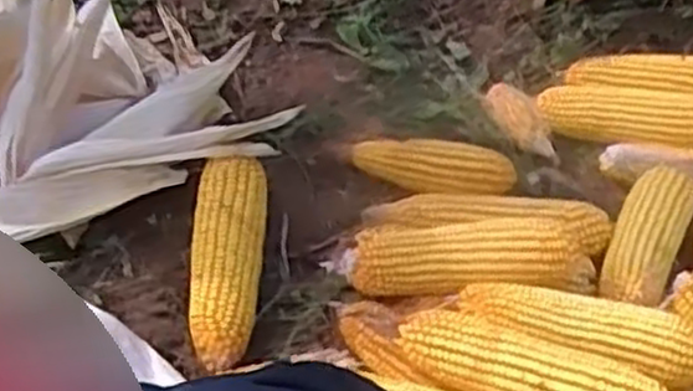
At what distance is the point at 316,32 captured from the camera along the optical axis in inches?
41.47

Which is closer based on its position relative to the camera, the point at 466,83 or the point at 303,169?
the point at 303,169

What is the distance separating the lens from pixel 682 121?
3.223ft

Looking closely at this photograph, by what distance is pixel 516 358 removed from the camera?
0.692 metres

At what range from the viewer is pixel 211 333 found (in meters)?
0.748

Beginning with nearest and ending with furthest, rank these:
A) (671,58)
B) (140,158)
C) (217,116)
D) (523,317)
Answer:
(523,317) → (140,158) → (217,116) → (671,58)

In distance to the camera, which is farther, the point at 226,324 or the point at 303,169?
the point at 303,169

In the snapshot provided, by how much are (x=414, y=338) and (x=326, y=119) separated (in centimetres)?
31.6

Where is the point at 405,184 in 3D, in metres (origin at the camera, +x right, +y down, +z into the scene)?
(0.056, -0.011, 0.876)

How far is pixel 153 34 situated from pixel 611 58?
0.528 m

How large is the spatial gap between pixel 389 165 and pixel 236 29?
295mm

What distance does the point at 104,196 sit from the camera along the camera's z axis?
0.827 metres

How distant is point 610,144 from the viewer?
97.3 centimetres

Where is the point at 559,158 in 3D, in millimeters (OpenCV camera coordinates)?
(225, -39, 974)

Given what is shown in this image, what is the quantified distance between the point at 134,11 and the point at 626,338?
2.245 feet

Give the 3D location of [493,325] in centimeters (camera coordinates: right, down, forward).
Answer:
(11.4, 10.1, 71.2)

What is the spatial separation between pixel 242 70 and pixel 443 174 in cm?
27.3

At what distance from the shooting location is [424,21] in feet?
3.540

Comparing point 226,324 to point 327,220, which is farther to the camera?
point 327,220

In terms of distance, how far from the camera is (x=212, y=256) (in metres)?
0.780

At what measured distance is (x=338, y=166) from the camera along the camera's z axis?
2.924 feet

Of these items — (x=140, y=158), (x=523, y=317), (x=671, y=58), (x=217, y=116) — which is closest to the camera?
(x=523, y=317)

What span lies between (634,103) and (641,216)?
6.22 inches
